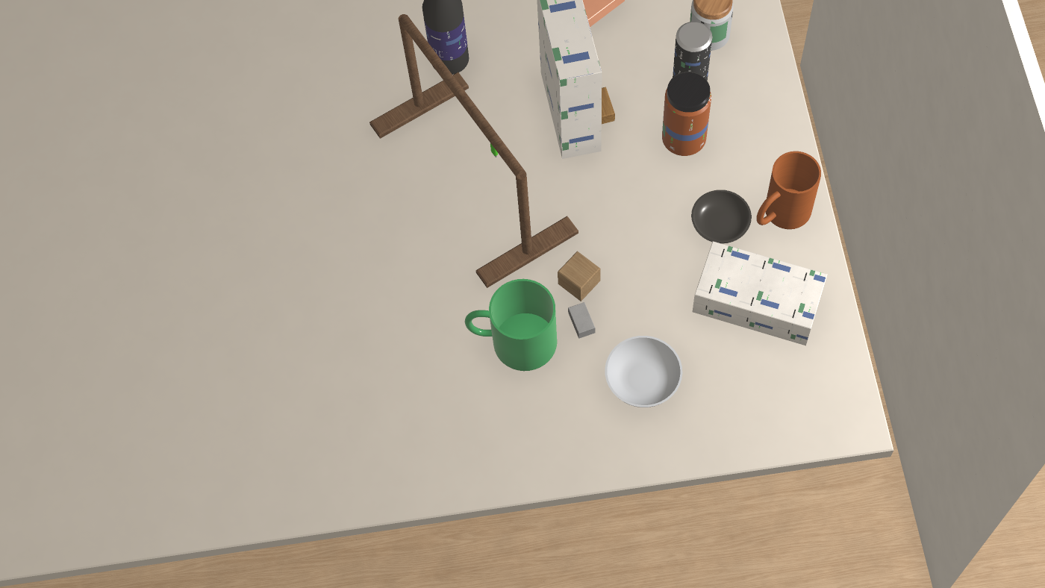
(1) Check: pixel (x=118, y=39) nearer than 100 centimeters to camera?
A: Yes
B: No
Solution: B
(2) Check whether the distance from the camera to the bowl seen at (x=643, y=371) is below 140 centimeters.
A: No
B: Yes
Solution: A
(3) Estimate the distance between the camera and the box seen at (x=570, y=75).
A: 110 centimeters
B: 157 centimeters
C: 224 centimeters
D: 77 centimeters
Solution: C
